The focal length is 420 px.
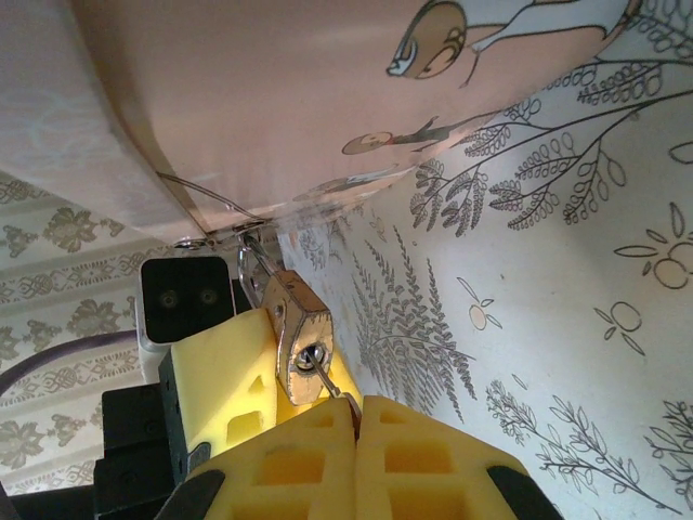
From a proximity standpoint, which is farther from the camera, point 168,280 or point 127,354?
point 127,354

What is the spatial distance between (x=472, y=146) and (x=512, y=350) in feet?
0.179

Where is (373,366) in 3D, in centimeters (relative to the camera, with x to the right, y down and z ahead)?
(1.5, 6.6, 26.3)

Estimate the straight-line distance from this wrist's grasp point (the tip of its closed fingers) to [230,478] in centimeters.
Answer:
3.6

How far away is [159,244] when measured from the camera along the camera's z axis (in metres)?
0.655

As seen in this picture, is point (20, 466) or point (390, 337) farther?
point (20, 466)

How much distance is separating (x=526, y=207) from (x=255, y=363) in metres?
0.080

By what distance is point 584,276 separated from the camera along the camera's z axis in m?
0.082

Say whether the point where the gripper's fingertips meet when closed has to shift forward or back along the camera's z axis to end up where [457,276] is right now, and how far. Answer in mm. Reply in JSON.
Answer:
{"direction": "forward", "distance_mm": 38}

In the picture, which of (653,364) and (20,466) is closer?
(653,364)

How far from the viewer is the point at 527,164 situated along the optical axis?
3.53 inches

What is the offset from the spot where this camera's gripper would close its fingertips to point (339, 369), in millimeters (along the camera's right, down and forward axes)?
(-4, -2, 35)

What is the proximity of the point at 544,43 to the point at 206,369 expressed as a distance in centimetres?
11.2

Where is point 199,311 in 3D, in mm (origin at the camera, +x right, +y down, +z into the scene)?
(-71, 25, 201)

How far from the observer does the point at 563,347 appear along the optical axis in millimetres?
93

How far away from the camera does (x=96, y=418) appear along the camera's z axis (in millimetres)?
620

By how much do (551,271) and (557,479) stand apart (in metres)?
0.057

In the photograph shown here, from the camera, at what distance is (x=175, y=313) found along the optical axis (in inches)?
7.68

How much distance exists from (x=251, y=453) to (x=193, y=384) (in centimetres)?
6.1

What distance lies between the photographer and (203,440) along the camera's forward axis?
0.378ft

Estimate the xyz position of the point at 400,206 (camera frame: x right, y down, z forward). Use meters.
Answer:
(0.019, -0.020, 0.161)

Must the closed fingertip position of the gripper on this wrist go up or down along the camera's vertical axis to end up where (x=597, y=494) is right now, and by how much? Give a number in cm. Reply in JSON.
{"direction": "down", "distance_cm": 1.7}

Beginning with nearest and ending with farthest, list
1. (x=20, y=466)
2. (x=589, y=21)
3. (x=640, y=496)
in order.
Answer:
(x=589, y=21), (x=640, y=496), (x=20, y=466)

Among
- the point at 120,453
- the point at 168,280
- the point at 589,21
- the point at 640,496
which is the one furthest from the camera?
the point at 168,280

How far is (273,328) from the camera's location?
120 millimetres

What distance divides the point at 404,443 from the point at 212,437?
0.220 feet

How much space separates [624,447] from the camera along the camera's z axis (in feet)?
0.272
